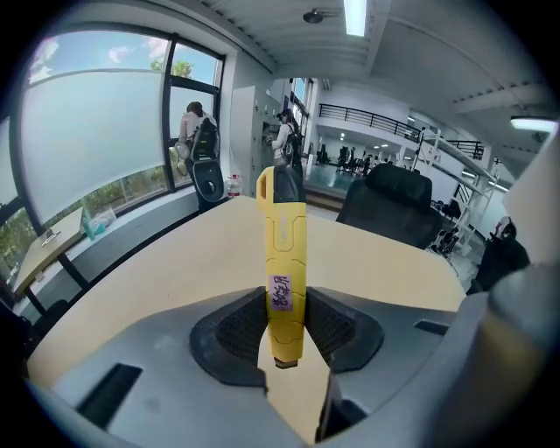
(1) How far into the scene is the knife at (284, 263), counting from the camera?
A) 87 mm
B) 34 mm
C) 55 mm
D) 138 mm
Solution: A) 87 mm
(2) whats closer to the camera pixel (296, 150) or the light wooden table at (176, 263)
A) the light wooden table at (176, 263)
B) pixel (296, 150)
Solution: A) the light wooden table at (176, 263)
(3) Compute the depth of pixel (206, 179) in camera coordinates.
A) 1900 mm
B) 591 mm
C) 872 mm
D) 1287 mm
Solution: D) 1287 mm
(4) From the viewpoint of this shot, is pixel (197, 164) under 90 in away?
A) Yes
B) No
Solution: A) Yes
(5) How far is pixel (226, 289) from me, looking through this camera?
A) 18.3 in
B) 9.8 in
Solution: B) 9.8 in
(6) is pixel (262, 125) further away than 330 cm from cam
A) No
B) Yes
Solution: A) No
